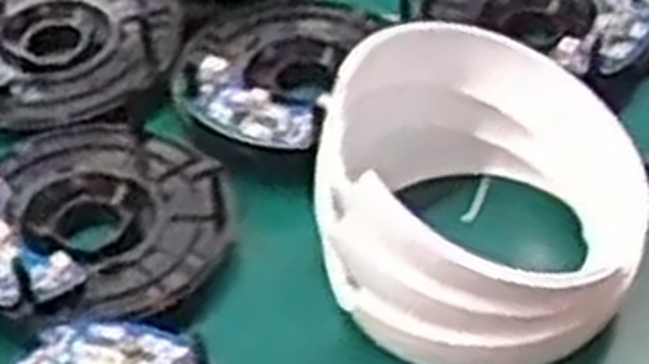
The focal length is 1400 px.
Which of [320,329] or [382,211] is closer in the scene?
[382,211]

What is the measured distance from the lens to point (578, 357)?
1.628 ft

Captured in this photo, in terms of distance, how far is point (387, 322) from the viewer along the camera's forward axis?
1.594 feet

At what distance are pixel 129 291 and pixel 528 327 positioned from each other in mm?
143

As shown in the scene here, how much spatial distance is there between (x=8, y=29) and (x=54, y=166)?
3.57 inches

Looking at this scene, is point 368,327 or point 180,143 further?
point 180,143

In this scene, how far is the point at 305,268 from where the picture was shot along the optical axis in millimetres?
529

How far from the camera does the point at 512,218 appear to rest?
54.7 centimetres

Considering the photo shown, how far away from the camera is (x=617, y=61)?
59.5cm

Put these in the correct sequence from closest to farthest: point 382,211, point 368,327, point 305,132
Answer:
point 382,211
point 368,327
point 305,132

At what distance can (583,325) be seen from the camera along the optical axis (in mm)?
476

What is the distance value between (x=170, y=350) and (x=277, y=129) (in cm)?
11.8

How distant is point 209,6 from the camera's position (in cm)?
61.9

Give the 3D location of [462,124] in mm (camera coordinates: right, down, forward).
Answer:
(54, -23, 552)

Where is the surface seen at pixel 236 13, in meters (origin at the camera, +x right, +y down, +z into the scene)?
(-0.038, -0.073, 0.619)

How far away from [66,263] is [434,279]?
0.13m

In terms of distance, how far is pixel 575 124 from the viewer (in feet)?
1.77

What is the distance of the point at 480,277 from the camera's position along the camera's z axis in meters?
0.45

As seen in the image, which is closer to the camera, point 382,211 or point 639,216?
point 382,211

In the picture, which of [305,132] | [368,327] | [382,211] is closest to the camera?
[382,211]

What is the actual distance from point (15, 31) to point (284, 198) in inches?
5.88

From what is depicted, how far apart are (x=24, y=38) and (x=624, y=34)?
0.26 m

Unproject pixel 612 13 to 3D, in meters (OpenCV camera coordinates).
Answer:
(0.129, -0.076, 0.619)
